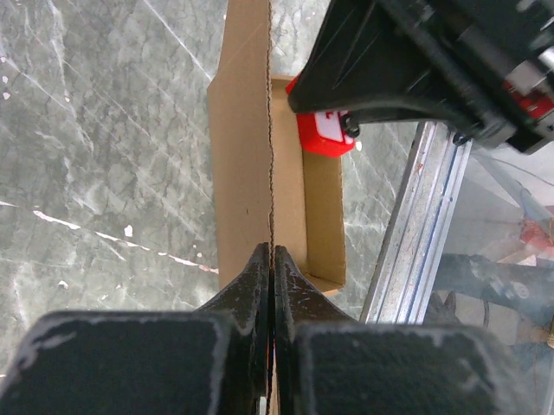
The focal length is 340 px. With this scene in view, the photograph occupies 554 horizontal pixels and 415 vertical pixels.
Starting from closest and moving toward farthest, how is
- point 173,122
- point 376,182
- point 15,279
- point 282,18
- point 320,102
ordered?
1. point 320,102
2. point 15,279
3. point 173,122
4. point 282,18
5. point 376,182

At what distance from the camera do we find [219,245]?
0.286m

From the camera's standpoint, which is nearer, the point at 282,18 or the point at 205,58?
the point at 205,58

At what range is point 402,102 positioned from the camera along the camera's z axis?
0.478 ft

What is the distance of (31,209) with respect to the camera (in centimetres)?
23.5

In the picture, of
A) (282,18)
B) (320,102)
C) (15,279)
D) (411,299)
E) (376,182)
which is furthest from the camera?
(411,299)

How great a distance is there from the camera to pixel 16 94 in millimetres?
230

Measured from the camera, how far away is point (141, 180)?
26.8cm

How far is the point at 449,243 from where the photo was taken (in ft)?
1.444

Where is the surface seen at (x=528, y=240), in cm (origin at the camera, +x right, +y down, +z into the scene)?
(40.1, 4.9, 53.2)

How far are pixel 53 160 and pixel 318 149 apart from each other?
0.189m

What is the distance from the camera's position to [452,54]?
128mm

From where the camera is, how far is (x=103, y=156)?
25.5 centimetres

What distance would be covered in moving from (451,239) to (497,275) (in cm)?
12.3

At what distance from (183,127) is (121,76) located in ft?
0.194

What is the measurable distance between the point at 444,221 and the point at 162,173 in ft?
1.132

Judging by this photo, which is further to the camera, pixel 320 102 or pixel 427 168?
pixel 427 168

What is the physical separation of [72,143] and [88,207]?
4.8 centimetres

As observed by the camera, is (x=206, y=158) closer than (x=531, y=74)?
No

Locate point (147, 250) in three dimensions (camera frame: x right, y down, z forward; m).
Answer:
(-0.103, 0.033, 0.271)

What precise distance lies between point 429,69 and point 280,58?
0.701 ft

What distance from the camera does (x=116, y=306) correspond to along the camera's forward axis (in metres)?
0.261

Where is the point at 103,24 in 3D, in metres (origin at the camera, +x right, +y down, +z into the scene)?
(-0.131, -0.140, 0.253)
